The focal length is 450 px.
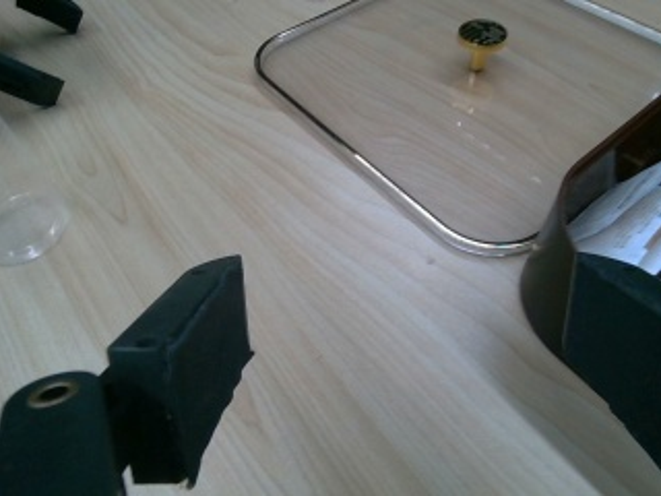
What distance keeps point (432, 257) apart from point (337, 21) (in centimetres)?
23.4

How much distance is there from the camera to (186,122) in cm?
30.5

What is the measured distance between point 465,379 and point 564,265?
0.066 meters

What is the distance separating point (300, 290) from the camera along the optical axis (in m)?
0.224

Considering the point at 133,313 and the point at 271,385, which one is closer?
the point at 271,385

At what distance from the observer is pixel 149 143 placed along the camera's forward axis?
0.973ft

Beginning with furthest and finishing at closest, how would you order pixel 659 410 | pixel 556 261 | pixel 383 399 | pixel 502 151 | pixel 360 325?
pixel 502 151
pixel 360 325
pixel 383 399
pixel 556 261
pixel 659 410

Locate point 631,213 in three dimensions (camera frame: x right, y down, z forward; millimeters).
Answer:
(134, -15, 189)

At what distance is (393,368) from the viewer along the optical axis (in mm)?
197

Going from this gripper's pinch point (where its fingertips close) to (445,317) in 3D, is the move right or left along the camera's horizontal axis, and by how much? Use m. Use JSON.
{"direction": "right", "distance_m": 0.036}

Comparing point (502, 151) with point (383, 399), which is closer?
point (383, 399)

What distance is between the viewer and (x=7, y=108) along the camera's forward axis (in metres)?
0.331

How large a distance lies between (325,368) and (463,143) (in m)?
0.161

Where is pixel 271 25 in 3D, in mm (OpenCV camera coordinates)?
(-47, -179, 365)

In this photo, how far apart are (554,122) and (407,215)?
12.1 centimetres

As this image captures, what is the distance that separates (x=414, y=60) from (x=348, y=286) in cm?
19.2

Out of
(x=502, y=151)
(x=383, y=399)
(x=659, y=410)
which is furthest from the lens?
(x=502, y=151)

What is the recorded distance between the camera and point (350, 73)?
1.052 ft

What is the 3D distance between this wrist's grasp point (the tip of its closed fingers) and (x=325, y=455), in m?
0.106

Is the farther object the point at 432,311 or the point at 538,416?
the point at 432,311

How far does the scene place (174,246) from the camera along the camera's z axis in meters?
0.247

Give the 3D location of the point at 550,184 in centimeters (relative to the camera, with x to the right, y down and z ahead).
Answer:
(12.6, -3.6, 24.6)

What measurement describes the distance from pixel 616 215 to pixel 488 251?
2.35 inches

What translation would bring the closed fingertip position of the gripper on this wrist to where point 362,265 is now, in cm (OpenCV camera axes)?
(-0.1, 0.2, 11.8)

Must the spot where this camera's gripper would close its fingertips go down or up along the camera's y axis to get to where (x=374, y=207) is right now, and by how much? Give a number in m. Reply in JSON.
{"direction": "up", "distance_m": 0.029}

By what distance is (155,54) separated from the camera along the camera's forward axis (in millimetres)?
355

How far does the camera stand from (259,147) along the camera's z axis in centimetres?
28.5
